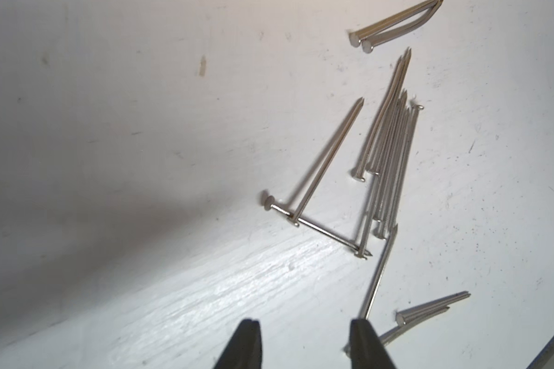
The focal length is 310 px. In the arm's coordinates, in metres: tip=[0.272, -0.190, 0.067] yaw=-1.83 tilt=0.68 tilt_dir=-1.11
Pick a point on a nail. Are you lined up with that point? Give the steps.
Nail: at (356, 110)
Going straight down, the gripper lands at: (246, 269)
Error right in the image ≈ 0.061 m
Error up in the image ≈ 0.070 m
Image right, in the arm's axes = (cos(yaw), sin(yaw)) = (cos(-1.83), sin(-1.83)) = (-0.256, -0.967)
Image up, in the arm's axes = (-sin(yaw), cos(yaw)) = (0.967, -0.256)
Move = error right · image right + error up · image up = 0.061 · (-0.256, -0.967) + 0.070 · (0.967, -0.256) = (0.052, -0.077) m
Goal = tip + move = (0.272, -0.190) + (0.052, -0.077) = (0.324, -0.267) m
Length of the move = √(0.052² + (-0.077)²) = 0.093 m
Lined up (within 0.02 m)? 0.093 ≥ 0.02, so no
